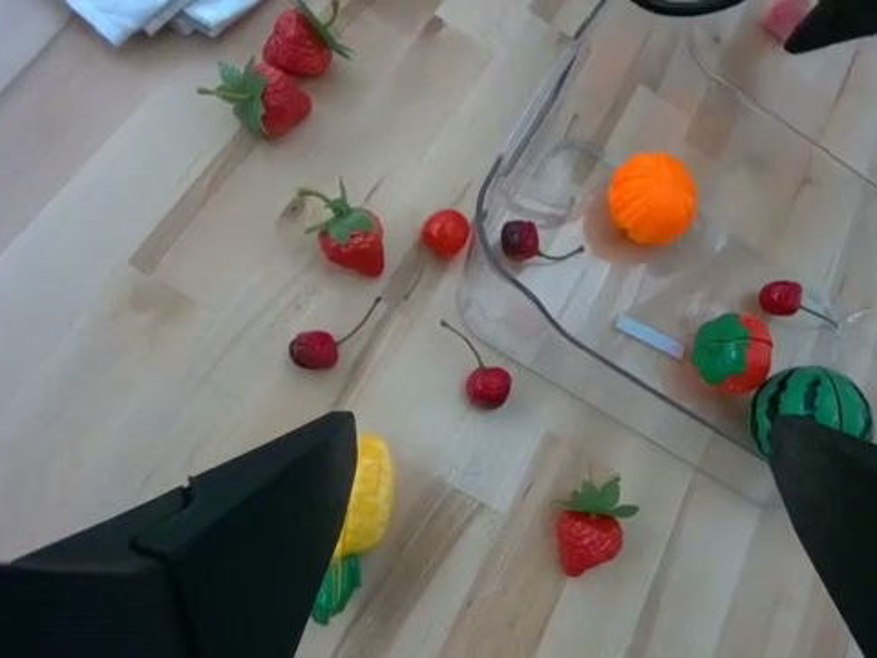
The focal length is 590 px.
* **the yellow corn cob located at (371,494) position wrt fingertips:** Left: 7.1 centimetres / down: 9.4 centimetres / forward: 12.0 centimetres
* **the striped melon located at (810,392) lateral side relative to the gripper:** Right
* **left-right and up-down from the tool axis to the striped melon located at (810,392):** Right: 14.5 centimetres / down: 7.5 centimetres
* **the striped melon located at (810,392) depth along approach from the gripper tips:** 18.5 centimetres
